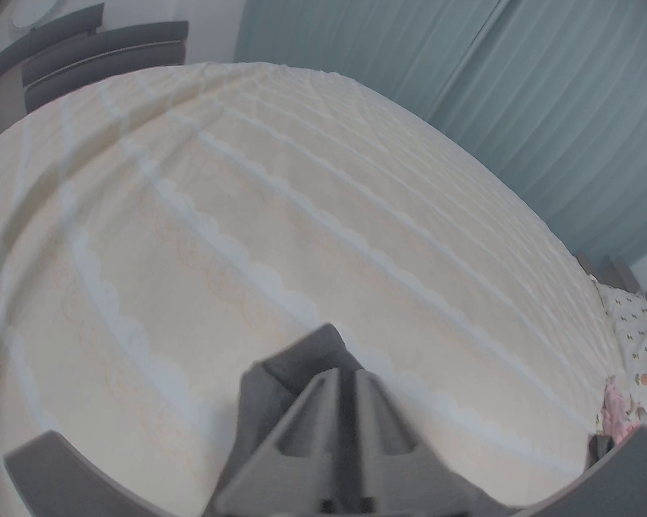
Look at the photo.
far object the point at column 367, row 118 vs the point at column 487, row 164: the point at column 487, row 164
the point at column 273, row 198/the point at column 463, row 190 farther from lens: the point at column 463, row 190
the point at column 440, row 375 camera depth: 12.2 cm
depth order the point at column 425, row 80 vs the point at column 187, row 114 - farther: the point at column 425, row 80
